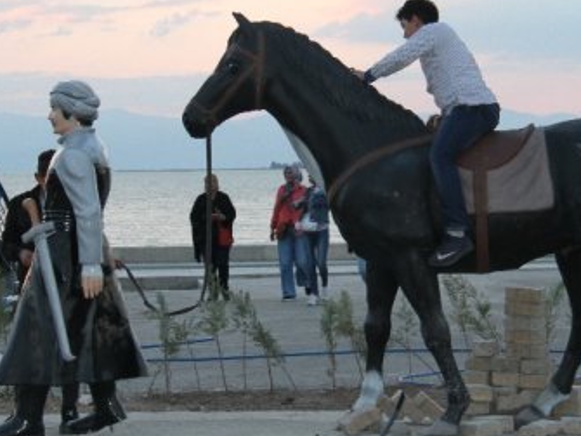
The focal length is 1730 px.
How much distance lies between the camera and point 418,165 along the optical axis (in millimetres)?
9529

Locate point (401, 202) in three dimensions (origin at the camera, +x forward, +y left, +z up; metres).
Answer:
(9.47, -0.61, 0.09)

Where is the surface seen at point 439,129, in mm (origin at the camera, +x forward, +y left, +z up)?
(9397, -813, 483)

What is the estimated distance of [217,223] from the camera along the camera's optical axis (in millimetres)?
24395

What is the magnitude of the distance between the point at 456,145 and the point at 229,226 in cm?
1551

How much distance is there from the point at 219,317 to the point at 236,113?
10.1 ft

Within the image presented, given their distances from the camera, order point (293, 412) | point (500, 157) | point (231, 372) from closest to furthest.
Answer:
point (500, 157), point (293, 412), point (231, 372)

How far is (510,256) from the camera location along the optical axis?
9470 mm

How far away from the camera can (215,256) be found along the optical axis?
2362 cm

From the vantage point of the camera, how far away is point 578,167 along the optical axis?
9322mm

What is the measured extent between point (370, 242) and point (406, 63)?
1.01 metres

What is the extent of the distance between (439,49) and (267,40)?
0.96m

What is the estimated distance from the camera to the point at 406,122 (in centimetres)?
976

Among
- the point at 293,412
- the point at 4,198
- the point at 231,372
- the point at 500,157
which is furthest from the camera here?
the point at 4,198

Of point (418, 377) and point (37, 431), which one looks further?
point (418, 377)

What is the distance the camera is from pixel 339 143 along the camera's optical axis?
9643 mm

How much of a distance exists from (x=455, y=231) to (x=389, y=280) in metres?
0.70

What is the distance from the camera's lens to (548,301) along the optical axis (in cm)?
1185

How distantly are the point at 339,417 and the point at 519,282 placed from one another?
612 inches

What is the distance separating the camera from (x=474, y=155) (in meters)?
9.44

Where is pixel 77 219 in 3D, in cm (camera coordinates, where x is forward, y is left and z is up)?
(948, 116, -1)

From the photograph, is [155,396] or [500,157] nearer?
[500,157]

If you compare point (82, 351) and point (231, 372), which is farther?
point (231, 372)
